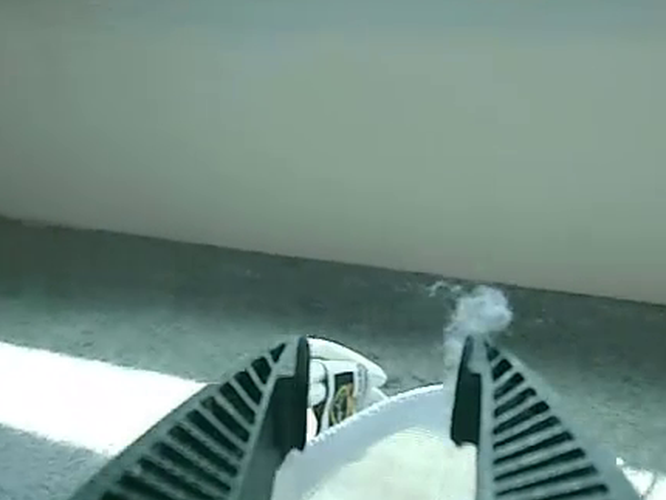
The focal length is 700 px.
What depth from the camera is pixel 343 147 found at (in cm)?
55.7

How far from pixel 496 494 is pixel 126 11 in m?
0.546

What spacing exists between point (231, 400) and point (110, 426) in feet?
1.272

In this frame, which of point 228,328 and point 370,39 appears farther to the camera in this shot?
point 228,328

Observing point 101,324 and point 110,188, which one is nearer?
point 101,324

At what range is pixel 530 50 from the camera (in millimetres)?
464

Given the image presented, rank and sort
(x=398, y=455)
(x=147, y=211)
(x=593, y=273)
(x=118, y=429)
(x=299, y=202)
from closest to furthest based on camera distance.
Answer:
(x=398, y=455), (x=118, y=429), (x=593, y=273), (x=299, y=202), (x=147, y=211)

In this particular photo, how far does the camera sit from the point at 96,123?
0.633 m

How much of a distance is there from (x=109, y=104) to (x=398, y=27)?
0.905 ft

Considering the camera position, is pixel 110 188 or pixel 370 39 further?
pixel 110 188

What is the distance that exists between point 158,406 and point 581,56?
1.202ft

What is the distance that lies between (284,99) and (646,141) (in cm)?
27.0

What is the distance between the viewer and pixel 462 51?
48.0 centimetres

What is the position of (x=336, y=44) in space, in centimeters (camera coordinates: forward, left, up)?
(50.9, -0.3, 15.2)

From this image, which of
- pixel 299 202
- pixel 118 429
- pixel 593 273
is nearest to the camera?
pixel 118 429

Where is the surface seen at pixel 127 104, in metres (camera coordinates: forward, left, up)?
(0.609, 0.177, 0.126)

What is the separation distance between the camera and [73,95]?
2.049ft

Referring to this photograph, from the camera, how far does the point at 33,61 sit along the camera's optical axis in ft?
2.029

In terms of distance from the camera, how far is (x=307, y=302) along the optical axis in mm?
563

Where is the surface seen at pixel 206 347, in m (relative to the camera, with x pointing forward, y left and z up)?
(0.527, 0.094, -0.072)

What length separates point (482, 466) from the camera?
0.094m

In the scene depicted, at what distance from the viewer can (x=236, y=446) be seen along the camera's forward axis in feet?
0.331
